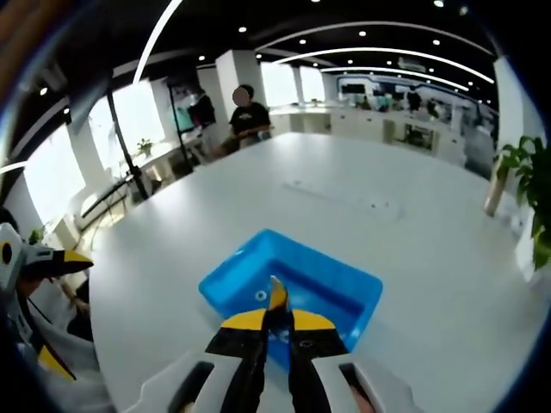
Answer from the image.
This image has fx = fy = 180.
(1) Say which is more distant from the camera: the spot at pixel column 324, row 280 or the spot at pixel column 151, row 273. Format: JSON
Solution: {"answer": "spot at pixel column 151, row 273"}
(2) what depth is the spot at pixel column 407, row 111 at
Answer in m. A rough figure will do. Format: JSON
Solution: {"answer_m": 2.9}
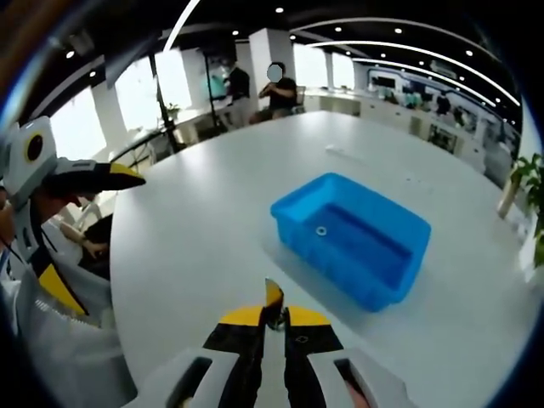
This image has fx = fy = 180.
(3) Say which is more distant from the camera: the spot at pixel column 265, row 266 or the spot at pixel column 391, row 153. Format: JSON
Solution: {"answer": "spot at pixel column 391, row 153"}
(4) what depth is the spot at pixel column 223, row 217 at
Answer in m. A rough figure will do. Format: JSON
Solution: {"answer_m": 0.3}
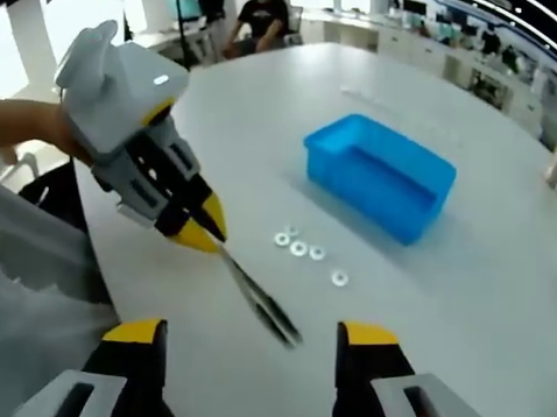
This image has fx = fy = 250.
(5) Say which is more distant from the camera: the spot at pixel column 258, row 199 or the spot at pixel column 254, row 315. Format: JSON
Solution: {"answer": "spot at pixel column 258, row 199"}
(6) what depth is the spot at pixel column 275, row 128 at
Answer in m. A rough figure will do. Format: JSON
Solution: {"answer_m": 0.4}
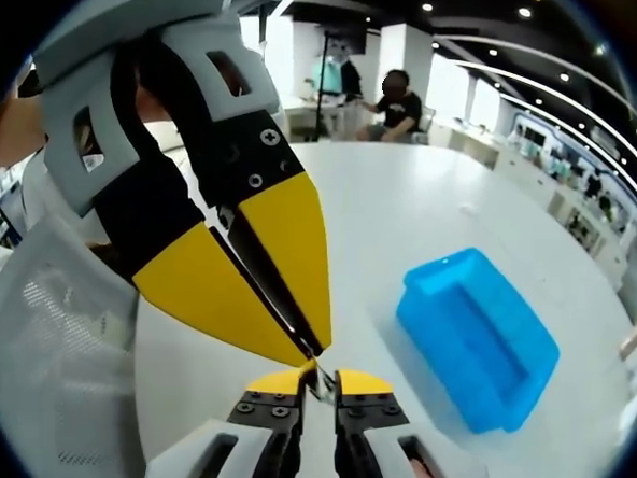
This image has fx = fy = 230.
(7) Say which is more distant from the camera: the spot at pixel column 496, row 230 or the spot at pixel column 468, row 317. Format: JSON
Solution: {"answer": "spot at pixel column 496, row 230"}
(8) what depth is the spot at pixel column 324, row 151 at
Answer in m. A rough figure will do. Format: JSON
Solution: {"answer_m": 0.6}
